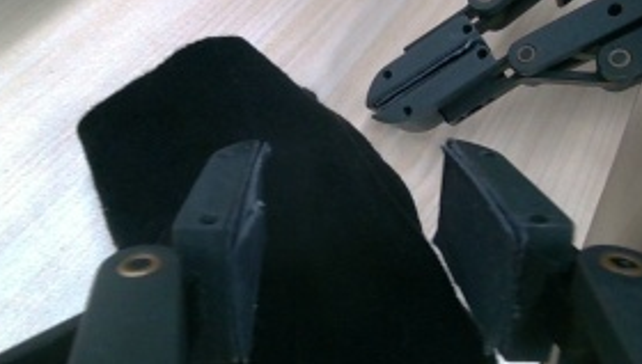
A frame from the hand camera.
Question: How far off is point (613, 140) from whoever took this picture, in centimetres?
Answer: About 21.6 cm from the camera.

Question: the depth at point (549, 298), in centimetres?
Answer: Depth: 7.3 cm.

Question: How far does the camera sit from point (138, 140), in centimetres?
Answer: That's 13.6 cm.

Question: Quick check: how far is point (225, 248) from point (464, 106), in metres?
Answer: Roughly 0.103 m.

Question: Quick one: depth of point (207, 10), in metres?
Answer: It's roughly 0.173 m from the lens.

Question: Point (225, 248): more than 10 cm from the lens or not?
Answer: No.

